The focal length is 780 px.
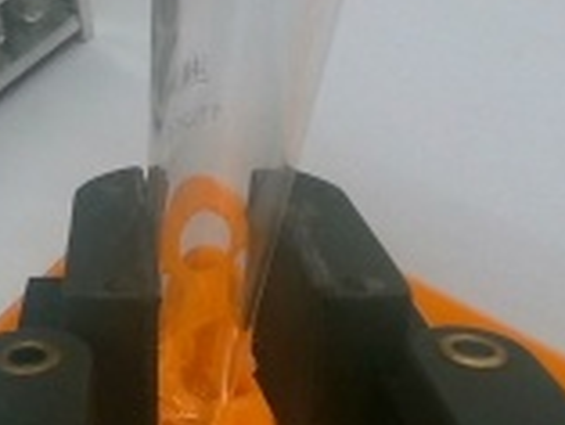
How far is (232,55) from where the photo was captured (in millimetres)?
70

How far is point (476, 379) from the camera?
0.076m

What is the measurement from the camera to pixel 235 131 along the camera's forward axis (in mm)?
76

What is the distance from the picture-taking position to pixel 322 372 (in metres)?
0.084

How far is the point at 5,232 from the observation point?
0.760ft

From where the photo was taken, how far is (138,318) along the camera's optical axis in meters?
0.077

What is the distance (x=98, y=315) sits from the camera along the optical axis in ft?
0.250

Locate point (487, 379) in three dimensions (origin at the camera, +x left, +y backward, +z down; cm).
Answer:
(-1.9, -7.6, 1.6)

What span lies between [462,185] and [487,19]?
87 millimetres

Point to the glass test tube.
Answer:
(246, 84)

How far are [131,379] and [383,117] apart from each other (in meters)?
0.208

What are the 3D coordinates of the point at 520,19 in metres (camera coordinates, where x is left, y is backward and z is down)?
(-0.086, -0.312, -0.071)

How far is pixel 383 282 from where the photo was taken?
8.4cm
